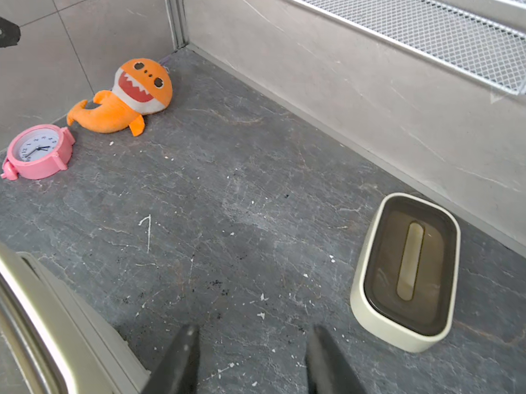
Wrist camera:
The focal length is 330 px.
<question>When the box seen at (406, 269) is moved over to the orange plush seen at (124, 101), does it end up farther from the camera or closer to it?</question>
<answer>farther</answer>
<question>Compared with the orange plush seen at (124, 101), is the box seen at (406, 269) down or up in the picture?</question>
<answer>down</answer>
<question>Moving the orange plush seen at (124, 101) toward the box seen at (406, 269): is that a move to the left or to the right in this view?</question>
<answer>right</answer>
